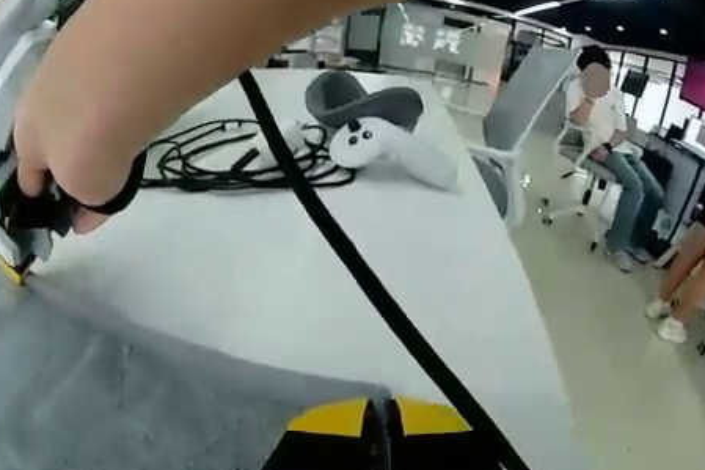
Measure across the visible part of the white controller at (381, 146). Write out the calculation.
True size ~ 12.5 cm
Edges: (335, 137), (451, 162)
Size in the image = sqrt((451 - 335)**2 + (162 - 137)**2) = 119 px
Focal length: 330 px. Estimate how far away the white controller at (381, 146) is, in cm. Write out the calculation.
Depth = focal length * true size / size in the image = 330 * 12.5 / 119 = 34.7 cm
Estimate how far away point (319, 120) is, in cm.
38.1
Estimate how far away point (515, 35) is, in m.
4.710
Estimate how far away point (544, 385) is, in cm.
15.5
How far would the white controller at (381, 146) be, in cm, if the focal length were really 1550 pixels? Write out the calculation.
Depth = focal length * true size / size in the image = 1550 * 12.5 / 119 = 162.8 cm
